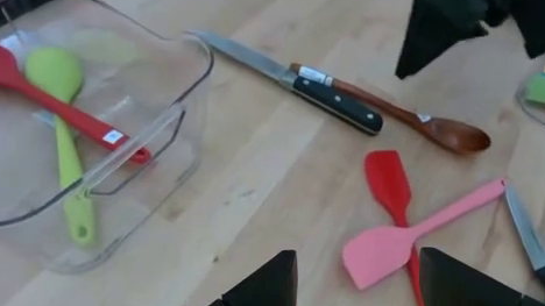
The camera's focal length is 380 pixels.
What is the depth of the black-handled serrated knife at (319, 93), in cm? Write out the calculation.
Physical size ≈ 21.1 cm
Endpoints: (206, 31), (381, 127)
Apparent size = √((381 - 206)² + (127 - 31)²) = 200 px
Depth = focal length · physical size / apparent size = 380 · 21.1 / 200 = 40.1 cm
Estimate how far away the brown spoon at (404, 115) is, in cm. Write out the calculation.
Physical size ≈ 21.3 cm
Endpoints: (294, 71), (486, 148)
Apparent size = √((486 - 294)² + (148 - 71)²) = 207 px
Depth = focal length · physical size / apparent size = 380 · 21.3 / 207 = 39.1 cm
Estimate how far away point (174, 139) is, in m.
0.327
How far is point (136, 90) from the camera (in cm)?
34.4
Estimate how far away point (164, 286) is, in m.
0.267
